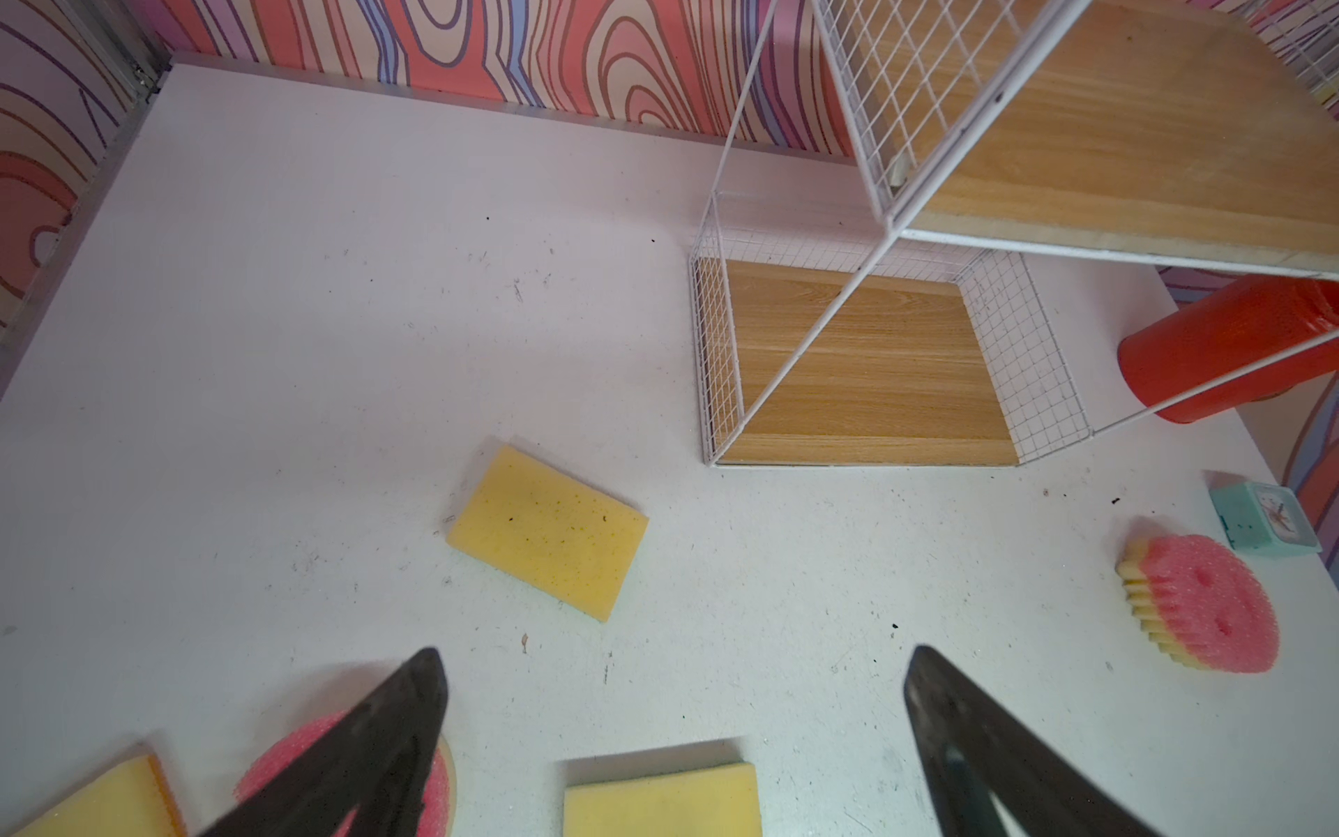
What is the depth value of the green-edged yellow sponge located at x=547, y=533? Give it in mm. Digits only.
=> 310
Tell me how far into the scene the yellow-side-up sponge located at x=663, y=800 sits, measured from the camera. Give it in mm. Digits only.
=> 267
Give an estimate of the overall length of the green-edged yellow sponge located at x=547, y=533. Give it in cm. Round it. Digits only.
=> 13
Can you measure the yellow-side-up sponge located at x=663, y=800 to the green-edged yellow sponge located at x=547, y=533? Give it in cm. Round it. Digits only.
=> 16
